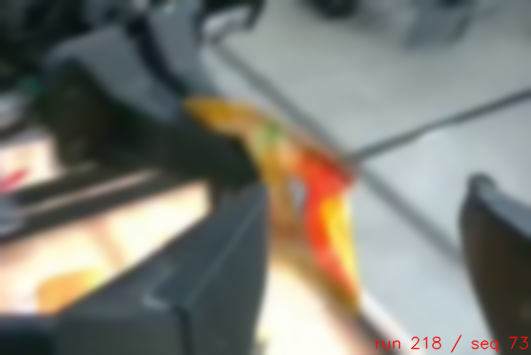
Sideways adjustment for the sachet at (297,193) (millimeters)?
21 mm to the left
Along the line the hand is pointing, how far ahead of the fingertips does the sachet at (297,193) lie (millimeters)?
roughly 56 mm
